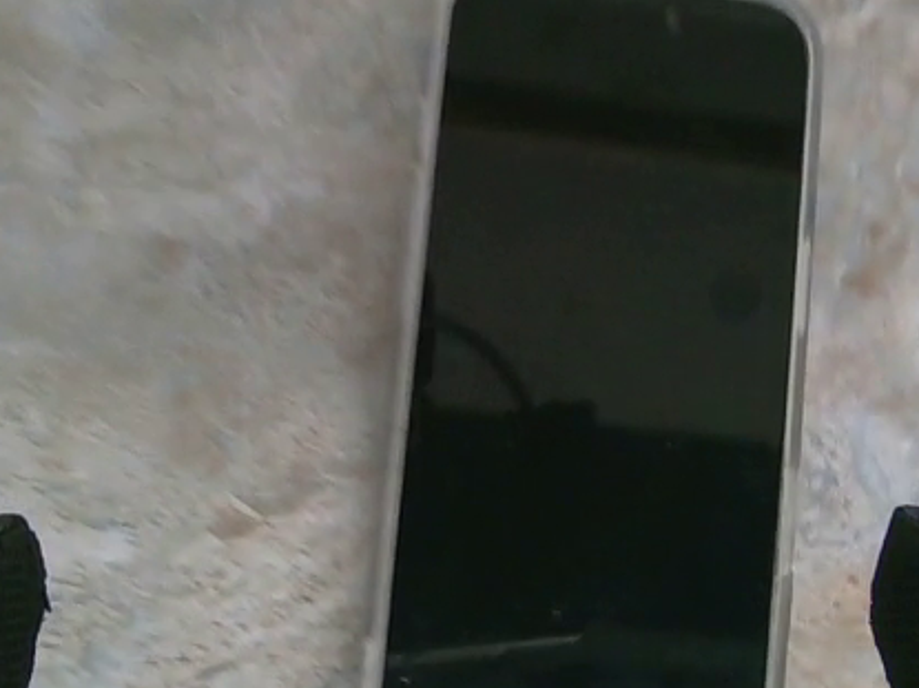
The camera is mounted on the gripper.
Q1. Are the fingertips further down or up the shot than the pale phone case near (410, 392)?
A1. down

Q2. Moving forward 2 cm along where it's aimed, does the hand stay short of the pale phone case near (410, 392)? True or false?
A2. true

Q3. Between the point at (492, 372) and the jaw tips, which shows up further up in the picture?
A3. the point at (492, 372)

